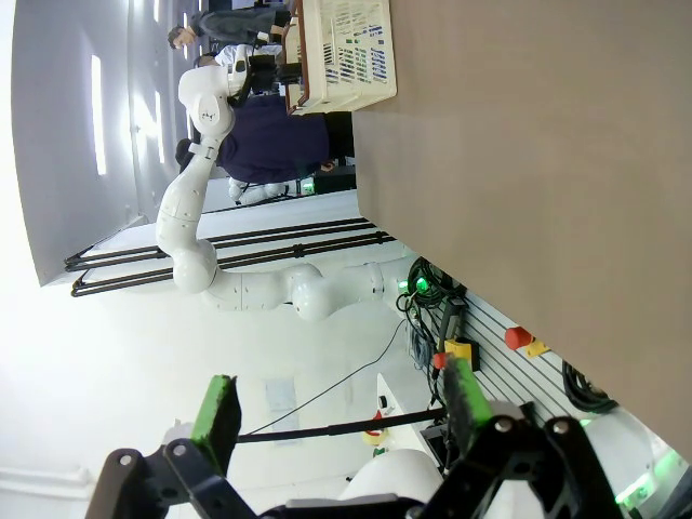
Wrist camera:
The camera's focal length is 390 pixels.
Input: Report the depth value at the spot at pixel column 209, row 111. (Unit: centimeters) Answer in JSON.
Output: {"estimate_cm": 83.6}
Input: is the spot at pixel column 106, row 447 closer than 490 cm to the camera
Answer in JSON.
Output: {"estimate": true}
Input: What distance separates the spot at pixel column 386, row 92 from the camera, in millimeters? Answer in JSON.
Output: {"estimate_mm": 794}
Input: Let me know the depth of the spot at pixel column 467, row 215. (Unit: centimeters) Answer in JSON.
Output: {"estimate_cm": 60.6}
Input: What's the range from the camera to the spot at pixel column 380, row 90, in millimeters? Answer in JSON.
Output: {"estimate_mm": 786}
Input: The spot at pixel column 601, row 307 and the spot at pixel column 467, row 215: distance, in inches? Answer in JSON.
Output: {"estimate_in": 11.7}
